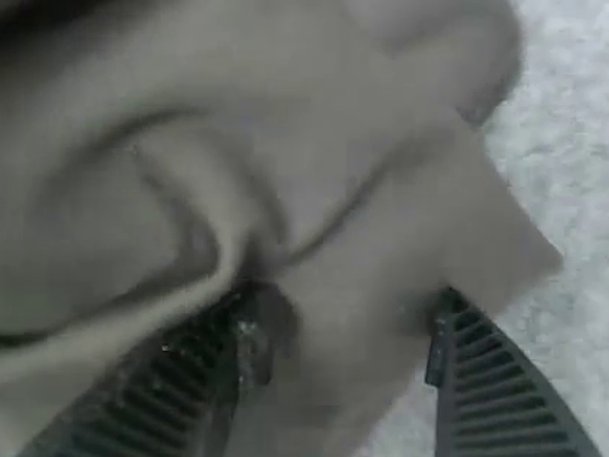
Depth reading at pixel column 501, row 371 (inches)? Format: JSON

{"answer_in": 4.1}

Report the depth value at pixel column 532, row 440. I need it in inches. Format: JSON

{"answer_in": 3.5}

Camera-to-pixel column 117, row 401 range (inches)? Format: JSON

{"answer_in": 3.8}

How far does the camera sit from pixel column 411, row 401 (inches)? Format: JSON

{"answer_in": 6.5}

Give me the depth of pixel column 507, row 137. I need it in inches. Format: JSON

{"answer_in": 6.4}

